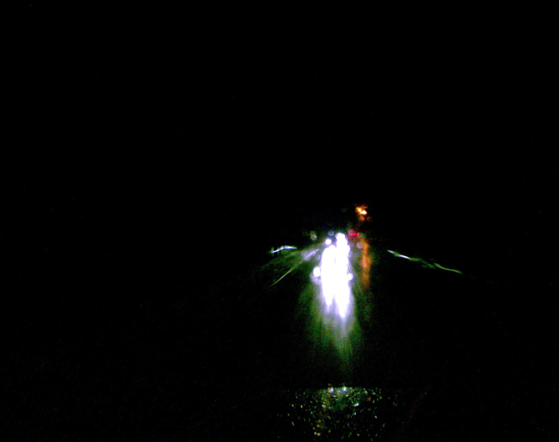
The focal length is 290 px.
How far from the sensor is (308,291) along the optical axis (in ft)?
29.1

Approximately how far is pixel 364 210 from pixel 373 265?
5329cm

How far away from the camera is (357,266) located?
1458cm

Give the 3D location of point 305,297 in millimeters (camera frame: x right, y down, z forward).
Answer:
(690, 2123, 7967)

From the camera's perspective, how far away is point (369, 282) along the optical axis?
9.59 metres

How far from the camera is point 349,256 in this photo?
2111 centimetres

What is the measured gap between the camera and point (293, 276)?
40.2 ft

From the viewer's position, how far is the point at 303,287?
9617 millimetres

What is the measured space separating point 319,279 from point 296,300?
11.9ft

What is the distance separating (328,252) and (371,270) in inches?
525

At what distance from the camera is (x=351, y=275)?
1170cm

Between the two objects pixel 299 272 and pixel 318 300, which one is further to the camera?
pixel 299 272

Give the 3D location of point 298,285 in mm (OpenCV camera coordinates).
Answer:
(641, 2234, 9968)

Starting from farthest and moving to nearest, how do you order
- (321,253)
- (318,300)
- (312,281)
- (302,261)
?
(321,253), (302,261), (312,281), (318,300)

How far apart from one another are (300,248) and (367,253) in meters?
12.0

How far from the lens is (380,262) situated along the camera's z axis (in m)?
16.3

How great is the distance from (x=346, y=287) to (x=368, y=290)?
86cm

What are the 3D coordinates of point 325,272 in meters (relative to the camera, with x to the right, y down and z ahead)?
(2.06, 2.35, 13.08)

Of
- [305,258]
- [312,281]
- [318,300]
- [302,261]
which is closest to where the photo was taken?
[318,300]

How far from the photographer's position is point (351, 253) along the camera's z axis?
2462 centimetres

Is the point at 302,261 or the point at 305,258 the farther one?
the point at 305,258

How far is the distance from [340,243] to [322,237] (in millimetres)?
29757
